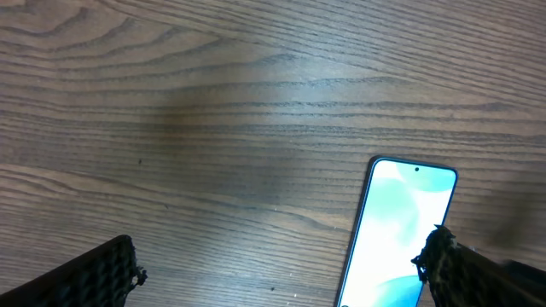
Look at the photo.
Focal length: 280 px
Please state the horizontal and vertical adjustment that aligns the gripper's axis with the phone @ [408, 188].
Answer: 112 mm to the right and 54 mm down
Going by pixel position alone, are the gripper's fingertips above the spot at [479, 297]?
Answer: Yes
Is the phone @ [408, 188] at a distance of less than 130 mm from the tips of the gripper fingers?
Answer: No
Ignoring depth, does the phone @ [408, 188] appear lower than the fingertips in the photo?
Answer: No
